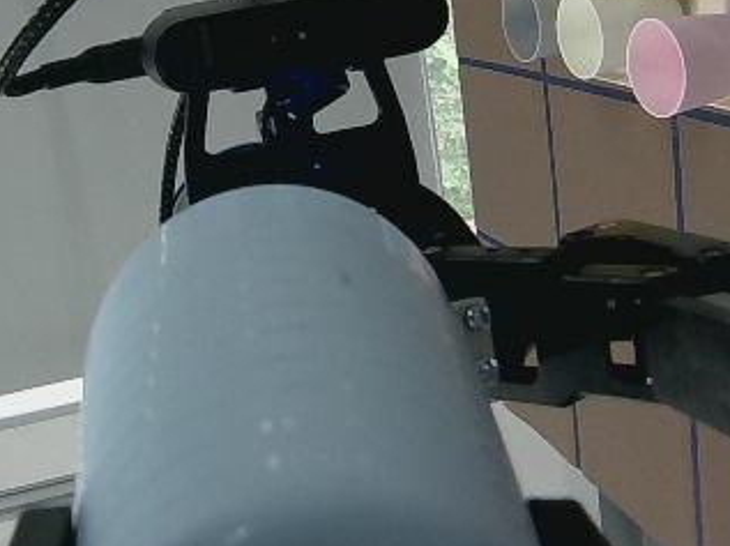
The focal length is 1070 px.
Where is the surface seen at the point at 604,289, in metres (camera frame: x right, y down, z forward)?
(0.060, 0.004, 0.286)

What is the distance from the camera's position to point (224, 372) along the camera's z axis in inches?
5.83

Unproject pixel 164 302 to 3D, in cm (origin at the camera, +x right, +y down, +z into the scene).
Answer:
(-3.2, 0.5, 17.1)

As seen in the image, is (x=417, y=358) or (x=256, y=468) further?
(x=417, y=358)

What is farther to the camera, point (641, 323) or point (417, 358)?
point (641, 323)

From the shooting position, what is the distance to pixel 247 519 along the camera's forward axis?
0.404 feet

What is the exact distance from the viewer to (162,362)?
0.515ft

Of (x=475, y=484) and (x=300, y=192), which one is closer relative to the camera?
(x=475, y=484)

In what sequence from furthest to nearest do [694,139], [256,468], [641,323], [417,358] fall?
[694,139]
[641,323]
[417,358]
[256,468]

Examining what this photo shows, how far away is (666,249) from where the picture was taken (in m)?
0.303

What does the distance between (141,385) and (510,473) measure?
53 mm

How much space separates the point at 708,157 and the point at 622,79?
0.096m

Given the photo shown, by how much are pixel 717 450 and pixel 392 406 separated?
3.209 feet

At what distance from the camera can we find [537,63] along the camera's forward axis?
118.8cm

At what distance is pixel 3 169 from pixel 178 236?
217.4cm

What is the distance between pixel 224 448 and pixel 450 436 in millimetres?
30

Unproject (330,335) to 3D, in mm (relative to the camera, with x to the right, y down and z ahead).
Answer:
(-5, 9, 154)

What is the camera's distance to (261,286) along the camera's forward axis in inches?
6.50

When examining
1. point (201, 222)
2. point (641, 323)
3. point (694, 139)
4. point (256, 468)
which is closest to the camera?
point (256, 468)

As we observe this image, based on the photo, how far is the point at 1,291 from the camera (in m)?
2.292

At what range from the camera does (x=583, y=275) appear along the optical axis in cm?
29.5

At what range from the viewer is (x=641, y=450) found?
46.61 inches
